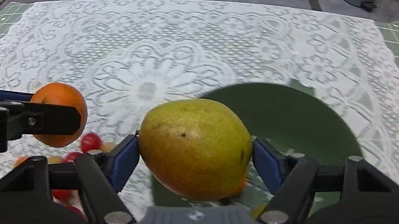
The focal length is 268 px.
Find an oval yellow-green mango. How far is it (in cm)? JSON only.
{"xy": [196, 147], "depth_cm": 12.1}
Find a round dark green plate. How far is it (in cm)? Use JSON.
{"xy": [301, 117], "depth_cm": 27.5}
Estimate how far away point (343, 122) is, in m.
0.234
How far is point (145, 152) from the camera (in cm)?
13.0
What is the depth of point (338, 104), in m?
0.350
